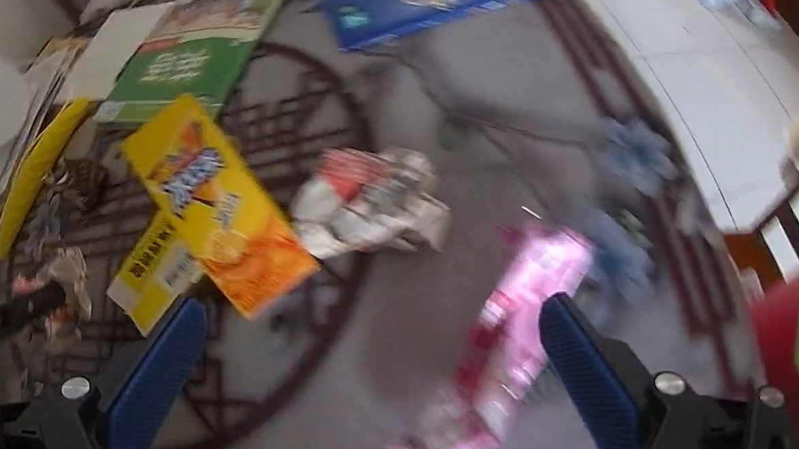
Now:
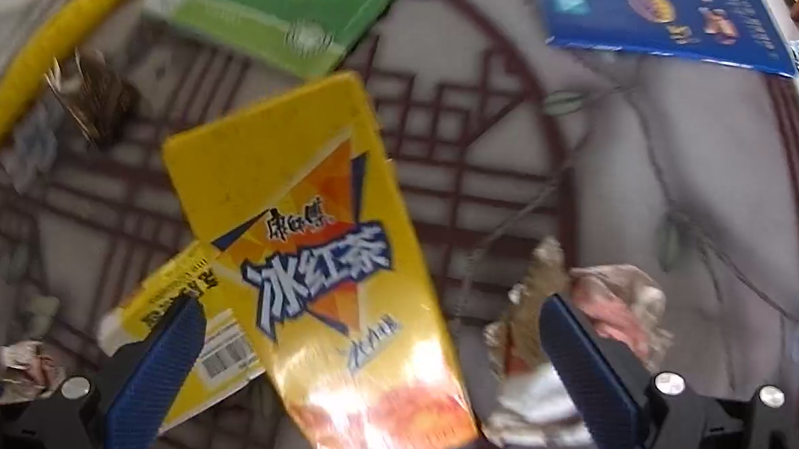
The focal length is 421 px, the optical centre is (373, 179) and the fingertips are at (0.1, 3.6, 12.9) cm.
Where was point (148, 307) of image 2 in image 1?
[133, 261]
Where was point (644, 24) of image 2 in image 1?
[414, 9]
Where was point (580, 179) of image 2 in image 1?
[372, 121]
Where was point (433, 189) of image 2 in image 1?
[282, 159]
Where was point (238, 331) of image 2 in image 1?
[184, 250]
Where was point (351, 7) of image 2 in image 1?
[222, 77]
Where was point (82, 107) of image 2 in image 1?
[73, 188]
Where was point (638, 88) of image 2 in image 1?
[410, 53]
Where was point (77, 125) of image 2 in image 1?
[71, 202]
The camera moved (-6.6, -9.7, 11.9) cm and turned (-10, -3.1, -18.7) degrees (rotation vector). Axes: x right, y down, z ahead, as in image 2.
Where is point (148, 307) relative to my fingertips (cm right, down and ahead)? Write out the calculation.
In image 1: (133, 261)
Lens distortion: too large to triangulate
Depth by eye ~ 15.5 cm
Right of the camera ~ -9.6 cm
Down from the camera ~ 5.5 cm
From the fingertips = (right, down, depth) - fingertips = (-9.6, 5.5, 15.5) - (0.1, 3.6, 12.9) = (-9.7, 1.9, 2.6) cm
Is that point where the fingertips would close? no
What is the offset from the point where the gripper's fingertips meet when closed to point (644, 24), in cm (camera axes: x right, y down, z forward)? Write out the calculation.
In image 1: (414, 9)
Lens distortion: too large to triangulate
Depth by eye ~ 23.0 cm
Right of the camera ~ 18.6 cm
Down from the camera ~ -10.6 cm
From the fingertips = (right, down, depth) - fingertips = (18.6, -10.6, 23.0) - (0.1, 3.6, 12.9) = (18.5, -14.2, 10.1) cm
Is that point where the fingertips would close? no
